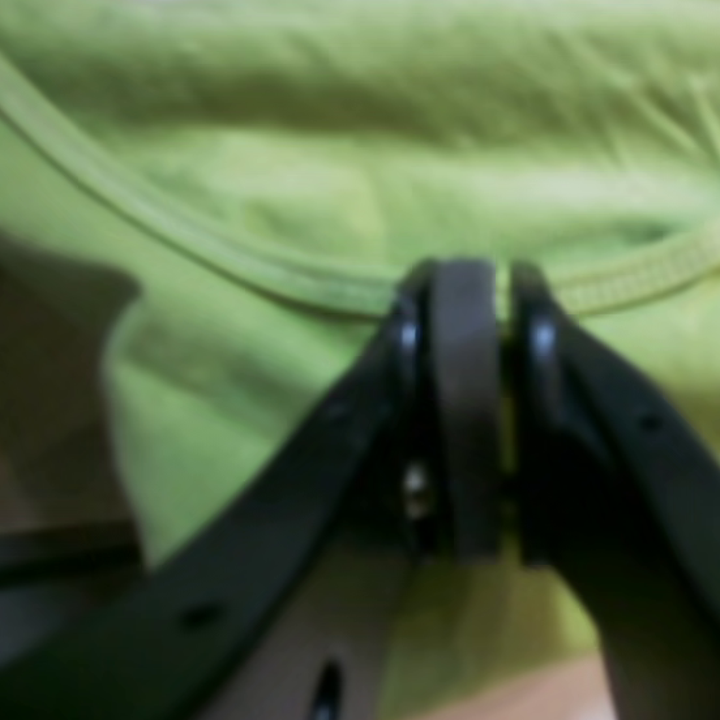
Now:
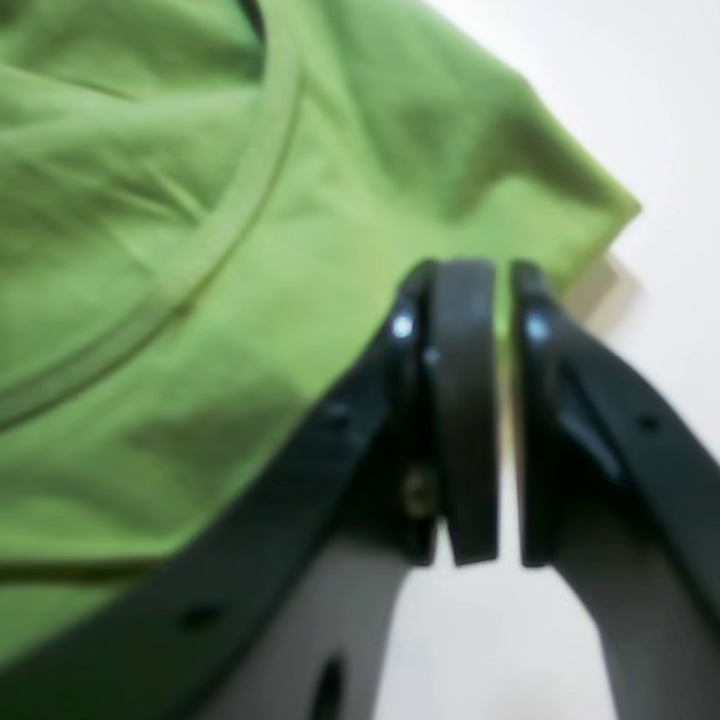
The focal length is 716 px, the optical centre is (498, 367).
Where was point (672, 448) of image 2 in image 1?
on the gripper
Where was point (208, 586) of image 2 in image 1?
on the gripper
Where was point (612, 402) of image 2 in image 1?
on the gripper
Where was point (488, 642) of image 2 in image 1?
out of view
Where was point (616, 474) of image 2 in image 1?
on the gripper
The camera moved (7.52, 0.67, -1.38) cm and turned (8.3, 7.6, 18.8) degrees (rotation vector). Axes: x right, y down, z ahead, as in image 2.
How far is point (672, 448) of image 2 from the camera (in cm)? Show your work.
Same point in image 1: it moves with the camera, so can't triangulate
Depth by eye ≈ 7.7 cm
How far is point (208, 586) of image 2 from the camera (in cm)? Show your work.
Same point in image 1: it moves with the camera, so can't triangulate
Depth by eye ≈ 6.0 cm
